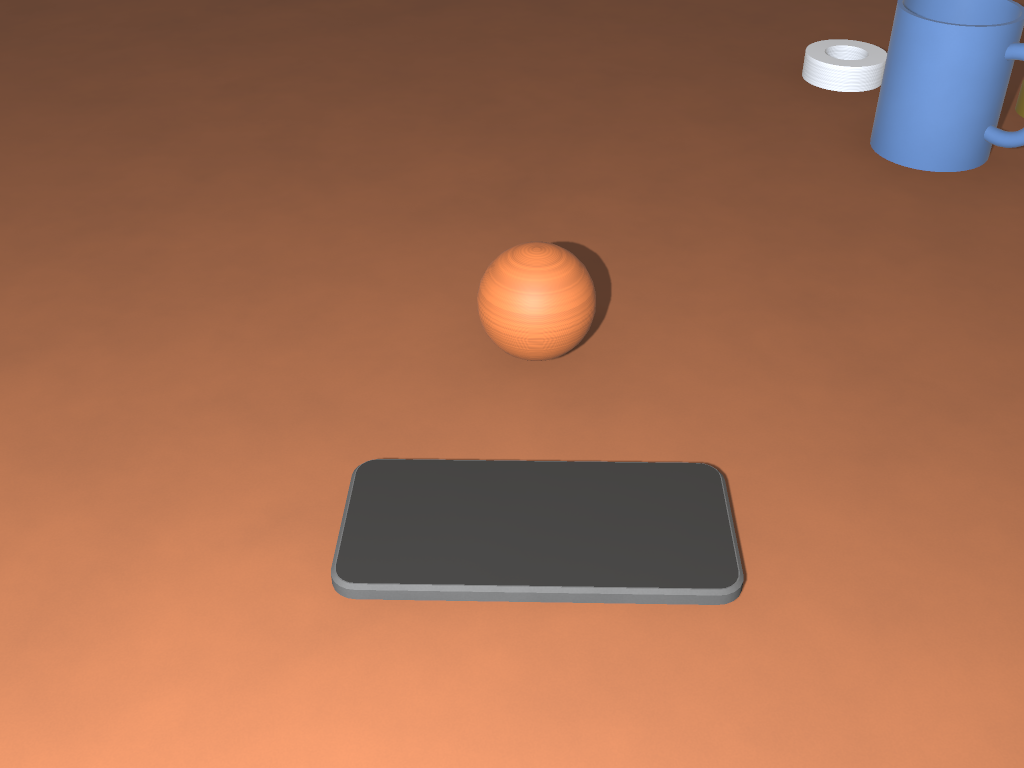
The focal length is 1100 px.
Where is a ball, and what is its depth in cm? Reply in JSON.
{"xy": [536, 301], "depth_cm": 49.6}
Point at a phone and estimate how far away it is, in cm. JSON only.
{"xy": [537, 533], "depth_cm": 42.5}
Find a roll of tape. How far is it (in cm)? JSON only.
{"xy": [844, 65], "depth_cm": 80.2}
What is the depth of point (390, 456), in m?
0.48
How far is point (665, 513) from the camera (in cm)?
43.4
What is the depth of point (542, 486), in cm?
44.7
